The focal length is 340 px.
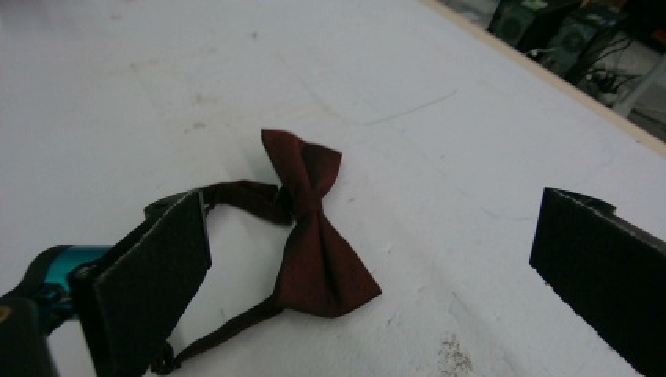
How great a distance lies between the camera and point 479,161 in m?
0.269

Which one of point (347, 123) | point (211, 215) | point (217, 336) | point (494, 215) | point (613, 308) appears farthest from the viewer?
point (347, 123)

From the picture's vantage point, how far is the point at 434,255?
20.9cm

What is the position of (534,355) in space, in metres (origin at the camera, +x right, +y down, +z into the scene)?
(0.106, 0.088, 0.177)

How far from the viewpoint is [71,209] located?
198 millimetres

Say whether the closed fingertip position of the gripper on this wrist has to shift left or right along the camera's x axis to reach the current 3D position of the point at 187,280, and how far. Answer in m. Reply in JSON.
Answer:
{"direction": "left", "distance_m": 0.044}

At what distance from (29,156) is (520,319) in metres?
0.317

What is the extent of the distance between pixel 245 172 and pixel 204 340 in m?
0.110

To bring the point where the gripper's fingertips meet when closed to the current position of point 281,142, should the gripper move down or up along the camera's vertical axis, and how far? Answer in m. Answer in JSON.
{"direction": "up", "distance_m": 0.036}

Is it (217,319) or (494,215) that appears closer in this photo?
(217,319)

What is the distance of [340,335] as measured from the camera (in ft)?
0.564

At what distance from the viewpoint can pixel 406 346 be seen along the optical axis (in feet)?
0.565

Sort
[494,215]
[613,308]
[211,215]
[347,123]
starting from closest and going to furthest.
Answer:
[613,308] < [211,215] < [494,215] < [347,123]

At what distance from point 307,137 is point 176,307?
197 mm

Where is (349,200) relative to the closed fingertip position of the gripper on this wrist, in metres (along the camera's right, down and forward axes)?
(0.002, 0.002, 0.115)

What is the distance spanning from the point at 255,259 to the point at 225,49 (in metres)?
0.227

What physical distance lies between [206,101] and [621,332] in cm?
27.8

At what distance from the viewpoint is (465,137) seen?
28.6 centimetres

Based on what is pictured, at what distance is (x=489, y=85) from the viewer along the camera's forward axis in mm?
344

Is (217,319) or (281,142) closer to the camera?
(217,319)

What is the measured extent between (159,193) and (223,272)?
0.070 metres

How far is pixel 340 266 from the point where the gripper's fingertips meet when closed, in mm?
74

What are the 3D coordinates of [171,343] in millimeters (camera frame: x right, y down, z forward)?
(-76, 73, 160)

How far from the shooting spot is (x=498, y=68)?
368 mm

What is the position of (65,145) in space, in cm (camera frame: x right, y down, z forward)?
(-18.0, -2.9, 22.8)

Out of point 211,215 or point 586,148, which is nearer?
point 211,215

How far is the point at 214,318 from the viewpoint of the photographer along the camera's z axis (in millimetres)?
170
